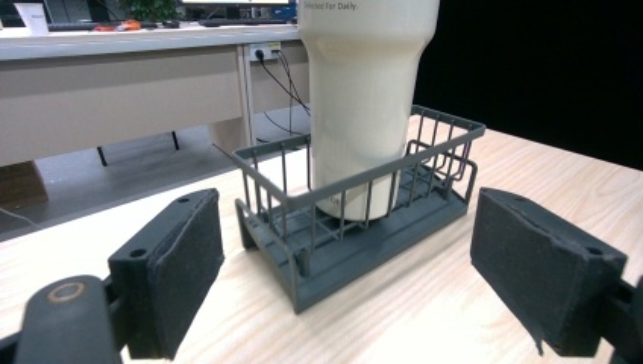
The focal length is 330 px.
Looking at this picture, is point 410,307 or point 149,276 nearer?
point 149,276

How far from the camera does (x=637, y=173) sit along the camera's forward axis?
47.5cm

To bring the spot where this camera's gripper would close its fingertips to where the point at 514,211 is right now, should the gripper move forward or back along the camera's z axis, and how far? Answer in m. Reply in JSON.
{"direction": "back", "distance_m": 0.031}

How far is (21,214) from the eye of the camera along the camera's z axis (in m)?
1.509

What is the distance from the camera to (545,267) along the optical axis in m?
0.072

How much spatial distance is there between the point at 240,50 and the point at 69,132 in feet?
2.647

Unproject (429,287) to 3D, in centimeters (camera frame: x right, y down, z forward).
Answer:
(9.9, 9.6, 29.9)

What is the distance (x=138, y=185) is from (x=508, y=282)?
6.467 ft

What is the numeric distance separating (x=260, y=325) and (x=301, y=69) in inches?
70.59

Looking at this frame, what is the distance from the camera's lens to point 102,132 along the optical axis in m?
1.368

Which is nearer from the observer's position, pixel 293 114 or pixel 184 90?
pixel 184 90

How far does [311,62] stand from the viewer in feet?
0.798

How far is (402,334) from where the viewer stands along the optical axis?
0.257 meters

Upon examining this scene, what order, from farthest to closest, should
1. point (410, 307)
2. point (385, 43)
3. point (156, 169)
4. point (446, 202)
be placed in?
point (156, 169) → point (446, 202) → point (410, 307) → point (385, 43)

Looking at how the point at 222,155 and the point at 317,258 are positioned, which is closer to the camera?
the point at 317,258

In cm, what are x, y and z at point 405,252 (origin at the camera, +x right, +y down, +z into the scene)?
(8.5, 7.1, 33.4)

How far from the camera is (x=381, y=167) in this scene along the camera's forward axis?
243 mm

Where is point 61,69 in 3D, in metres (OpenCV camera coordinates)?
(-0.960, -0.418, 1.203)

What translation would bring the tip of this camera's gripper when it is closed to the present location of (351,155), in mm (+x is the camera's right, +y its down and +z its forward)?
(13, -28, 138)

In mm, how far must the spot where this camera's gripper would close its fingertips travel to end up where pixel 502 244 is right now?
48

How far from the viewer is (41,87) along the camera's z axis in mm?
1190

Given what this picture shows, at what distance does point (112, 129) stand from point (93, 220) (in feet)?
4.004

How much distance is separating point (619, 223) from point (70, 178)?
88.95 inches

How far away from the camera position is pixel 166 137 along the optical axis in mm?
2385

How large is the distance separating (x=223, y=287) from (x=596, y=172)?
532mm

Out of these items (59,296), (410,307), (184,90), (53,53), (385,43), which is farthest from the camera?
(184,90)

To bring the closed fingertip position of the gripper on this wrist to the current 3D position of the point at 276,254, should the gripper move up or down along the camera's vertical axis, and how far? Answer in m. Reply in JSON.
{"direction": "down", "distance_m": 0.053}
